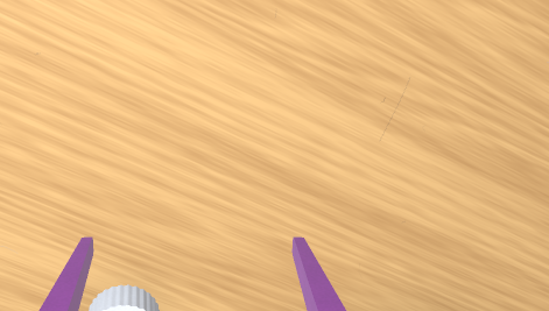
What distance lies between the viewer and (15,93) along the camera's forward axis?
0.201 m

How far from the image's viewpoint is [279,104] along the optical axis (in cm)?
22.3

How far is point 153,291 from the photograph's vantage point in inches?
9.69

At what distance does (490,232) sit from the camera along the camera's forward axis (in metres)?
0.267

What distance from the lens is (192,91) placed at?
0.703 ft

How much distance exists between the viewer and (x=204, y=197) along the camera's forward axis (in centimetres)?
23.3

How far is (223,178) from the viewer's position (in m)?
0.231

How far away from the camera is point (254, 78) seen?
8.55 inches

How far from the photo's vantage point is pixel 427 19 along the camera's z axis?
222 mm
